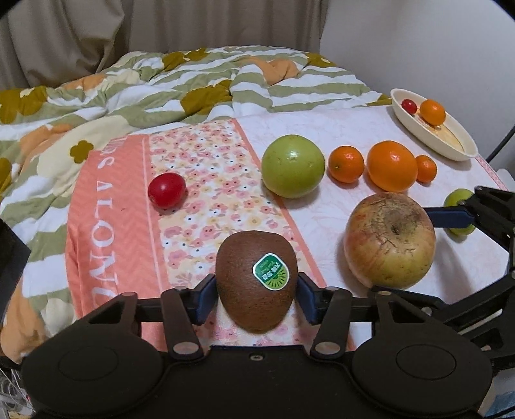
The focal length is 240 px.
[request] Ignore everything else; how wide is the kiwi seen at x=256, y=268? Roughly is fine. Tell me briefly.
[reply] Width-wise, the kiwi seen at x=256, y=268 comes in at 46 mm.
